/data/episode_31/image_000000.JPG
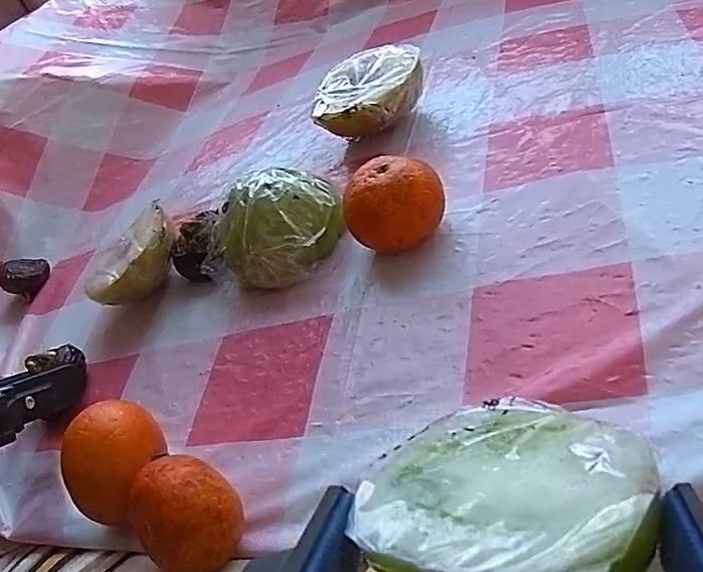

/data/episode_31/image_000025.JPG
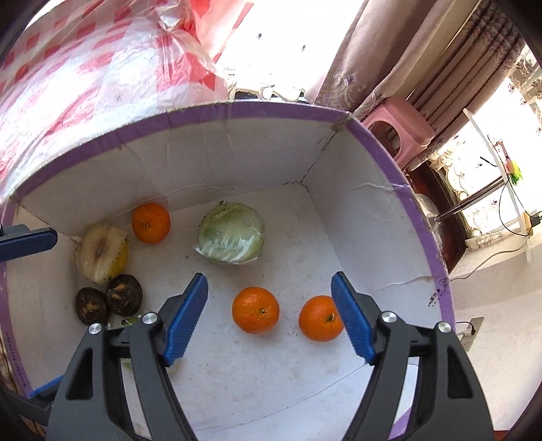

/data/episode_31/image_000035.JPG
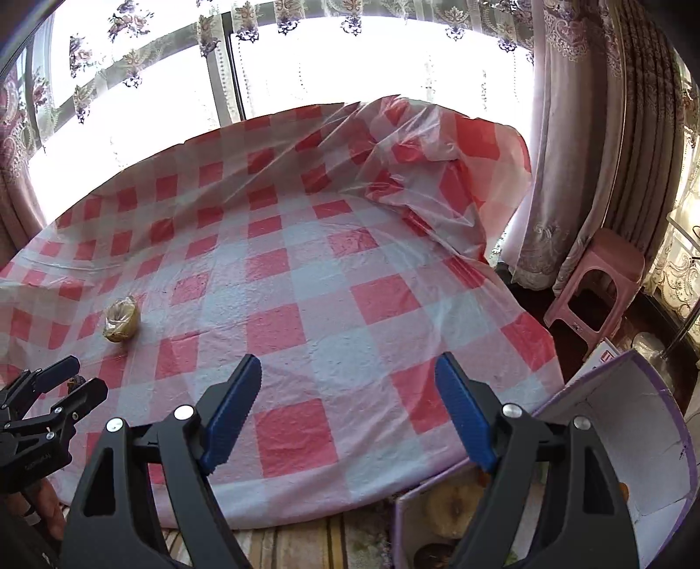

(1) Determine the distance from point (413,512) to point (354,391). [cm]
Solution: 10.3
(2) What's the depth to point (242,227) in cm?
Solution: 42.2
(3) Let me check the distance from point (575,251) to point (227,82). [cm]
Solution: 123.3
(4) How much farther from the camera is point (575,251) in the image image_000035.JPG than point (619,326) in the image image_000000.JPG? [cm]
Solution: 57.2
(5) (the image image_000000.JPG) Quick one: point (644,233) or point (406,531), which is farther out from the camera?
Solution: point (644,233)
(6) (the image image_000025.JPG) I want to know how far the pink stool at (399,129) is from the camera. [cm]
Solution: 70.0
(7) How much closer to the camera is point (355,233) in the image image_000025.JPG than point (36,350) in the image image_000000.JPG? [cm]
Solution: 16.5
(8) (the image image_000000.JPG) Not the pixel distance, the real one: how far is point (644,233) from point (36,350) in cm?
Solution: 35.0
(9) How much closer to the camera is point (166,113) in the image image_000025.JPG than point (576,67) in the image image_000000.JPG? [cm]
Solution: 20.1
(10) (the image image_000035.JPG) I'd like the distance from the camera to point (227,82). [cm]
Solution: 44.8
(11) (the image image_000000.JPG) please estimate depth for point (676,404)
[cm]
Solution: 15.0
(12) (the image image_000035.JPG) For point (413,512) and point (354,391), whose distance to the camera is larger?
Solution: point (354,391)
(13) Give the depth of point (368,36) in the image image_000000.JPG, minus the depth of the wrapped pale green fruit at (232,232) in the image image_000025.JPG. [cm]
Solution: 32.0
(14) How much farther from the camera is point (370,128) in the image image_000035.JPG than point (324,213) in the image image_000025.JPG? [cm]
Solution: 17.4
